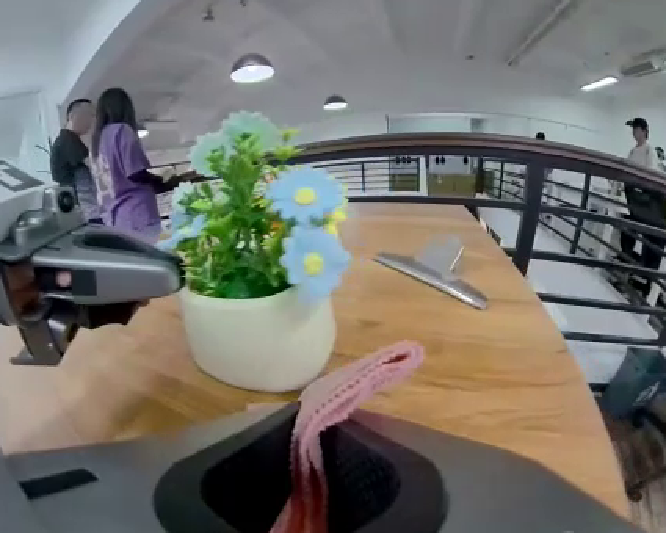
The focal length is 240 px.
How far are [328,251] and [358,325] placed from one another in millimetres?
138

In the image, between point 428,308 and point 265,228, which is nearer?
point 265,228

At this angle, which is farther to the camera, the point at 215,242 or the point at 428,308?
the point at 428,308

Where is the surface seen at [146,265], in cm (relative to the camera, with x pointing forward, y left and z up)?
(12.5, 11.7, 0.3)

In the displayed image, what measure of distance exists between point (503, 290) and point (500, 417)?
0.192 meters

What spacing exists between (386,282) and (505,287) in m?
0.160

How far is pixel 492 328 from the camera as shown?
0.211 metres

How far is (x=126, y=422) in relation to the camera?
129 mm

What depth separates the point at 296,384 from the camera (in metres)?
0.166

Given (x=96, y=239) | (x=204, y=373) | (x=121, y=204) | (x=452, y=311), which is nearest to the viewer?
(x=96, y=239)

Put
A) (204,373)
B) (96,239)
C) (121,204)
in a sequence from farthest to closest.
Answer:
(121,204)
(204,373)
(96,239)

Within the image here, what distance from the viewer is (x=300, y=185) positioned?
0.393 feet

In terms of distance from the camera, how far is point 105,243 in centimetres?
14.1

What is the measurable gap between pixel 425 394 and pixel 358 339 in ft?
0.260

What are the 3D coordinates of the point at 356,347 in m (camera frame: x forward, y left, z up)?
(0.205, -0.022, -0.072)

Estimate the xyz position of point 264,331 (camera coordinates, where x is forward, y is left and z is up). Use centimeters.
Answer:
(14.9, 4.6, -4.3)

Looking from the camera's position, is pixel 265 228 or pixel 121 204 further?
pixel 121 204

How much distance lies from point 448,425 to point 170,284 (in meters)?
0.207

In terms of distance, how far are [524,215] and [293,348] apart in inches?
39.21

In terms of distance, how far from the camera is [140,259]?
12.6 cm

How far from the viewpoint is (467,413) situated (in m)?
0.135

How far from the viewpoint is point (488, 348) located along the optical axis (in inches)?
7.39

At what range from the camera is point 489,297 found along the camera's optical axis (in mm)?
262
